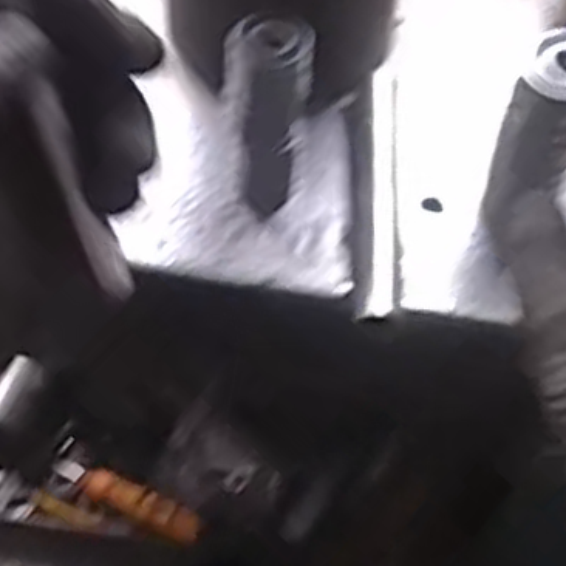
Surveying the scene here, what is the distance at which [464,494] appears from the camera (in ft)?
2.874

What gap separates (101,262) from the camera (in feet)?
1.206

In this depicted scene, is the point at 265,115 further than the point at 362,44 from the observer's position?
No

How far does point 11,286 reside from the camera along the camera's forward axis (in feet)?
1.129

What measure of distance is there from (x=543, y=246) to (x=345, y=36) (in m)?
0.209

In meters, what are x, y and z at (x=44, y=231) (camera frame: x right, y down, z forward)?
(-0.075, -0.016, 0.344)

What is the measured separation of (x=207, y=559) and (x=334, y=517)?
0.342 feet

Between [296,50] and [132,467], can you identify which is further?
[132,467]

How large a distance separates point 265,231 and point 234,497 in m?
0.379

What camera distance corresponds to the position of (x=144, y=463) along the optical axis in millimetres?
871

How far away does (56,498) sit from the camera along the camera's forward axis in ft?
2.999

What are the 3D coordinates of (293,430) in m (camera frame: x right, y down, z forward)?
(0.008, 0.116, 0.877)

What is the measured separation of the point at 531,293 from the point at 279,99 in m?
0.149

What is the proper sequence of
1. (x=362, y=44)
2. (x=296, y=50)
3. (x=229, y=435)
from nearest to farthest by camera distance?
(x=296, y=50) → (x=362, y=44) → (x=229, y=435)

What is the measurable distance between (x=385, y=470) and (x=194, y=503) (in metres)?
0.153

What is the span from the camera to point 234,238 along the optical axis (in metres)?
0.548

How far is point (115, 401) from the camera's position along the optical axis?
37.91 inches

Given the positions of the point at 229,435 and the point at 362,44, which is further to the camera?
the point at 229,435

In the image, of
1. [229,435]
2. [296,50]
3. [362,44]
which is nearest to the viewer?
[296,50]

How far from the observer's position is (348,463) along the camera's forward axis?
88.3 centimetres

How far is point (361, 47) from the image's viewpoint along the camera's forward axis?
1.966 ft

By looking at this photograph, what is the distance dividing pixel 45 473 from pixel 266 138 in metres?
0.513

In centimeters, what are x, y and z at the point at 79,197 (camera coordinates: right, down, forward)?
(-6.5, -2.7, 34.9)
